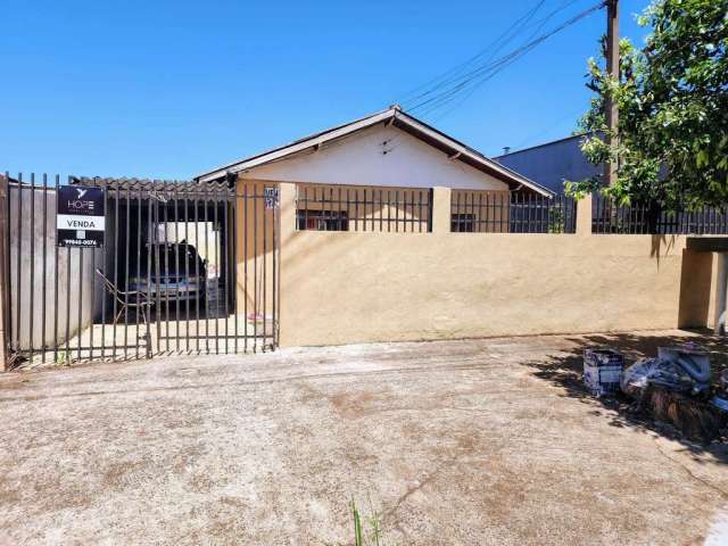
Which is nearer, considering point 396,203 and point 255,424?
point 255,424

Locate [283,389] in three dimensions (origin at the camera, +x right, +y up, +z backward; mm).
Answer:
(-931, -1353, -5414)

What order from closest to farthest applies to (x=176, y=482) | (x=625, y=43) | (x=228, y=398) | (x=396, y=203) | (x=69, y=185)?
(x=176, y=482) < (x=228, y=398) < (x=69, y=185) < (x=396, y=203) < (x=625, y=43)

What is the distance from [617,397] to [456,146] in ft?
26.4

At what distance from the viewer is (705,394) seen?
4.48m

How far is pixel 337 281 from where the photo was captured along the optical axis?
7.37 metres

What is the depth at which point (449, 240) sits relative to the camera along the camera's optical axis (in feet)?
25.6

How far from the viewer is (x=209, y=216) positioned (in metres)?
15.4

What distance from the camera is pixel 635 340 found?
809 centimetres

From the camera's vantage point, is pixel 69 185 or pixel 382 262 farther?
pixel 382 262

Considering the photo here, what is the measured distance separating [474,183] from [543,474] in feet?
33.1

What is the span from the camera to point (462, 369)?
632 centimetres

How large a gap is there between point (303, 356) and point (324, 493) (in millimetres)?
3646

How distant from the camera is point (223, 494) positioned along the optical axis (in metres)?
3.21

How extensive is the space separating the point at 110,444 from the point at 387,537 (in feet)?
8.47

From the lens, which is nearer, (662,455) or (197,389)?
(662,455)

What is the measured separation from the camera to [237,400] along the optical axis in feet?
16.5

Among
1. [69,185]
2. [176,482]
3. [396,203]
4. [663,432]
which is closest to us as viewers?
[176,482]

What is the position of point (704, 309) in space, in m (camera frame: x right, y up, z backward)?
(6.72, -0.73, -9.20)

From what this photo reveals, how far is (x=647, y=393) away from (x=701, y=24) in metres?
4.27

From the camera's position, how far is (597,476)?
3.50m

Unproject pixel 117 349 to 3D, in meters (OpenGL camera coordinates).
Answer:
(-3.76, -1.17, -7.11)

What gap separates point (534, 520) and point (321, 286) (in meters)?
4.89
